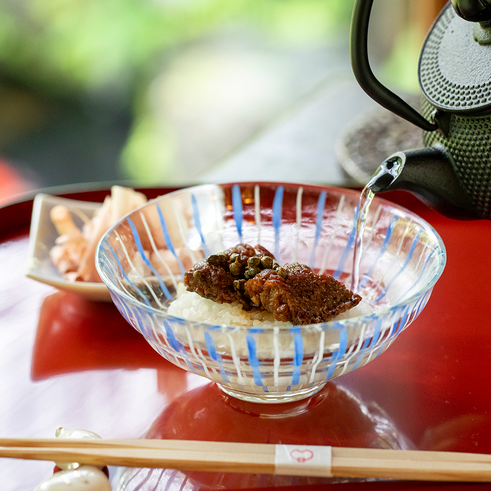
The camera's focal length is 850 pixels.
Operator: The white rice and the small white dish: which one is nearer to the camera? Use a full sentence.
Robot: Comparing how far the white rice and the small white dish are from the camera, the nearer is the white rice.
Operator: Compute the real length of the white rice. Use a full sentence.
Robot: Measured end to end, the white rice is approximately 3.0 in.
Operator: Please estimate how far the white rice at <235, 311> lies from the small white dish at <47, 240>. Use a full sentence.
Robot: The vector from the white rice at <235, 311> to the small white dish at <47, 240> has a length of 5.6 in.
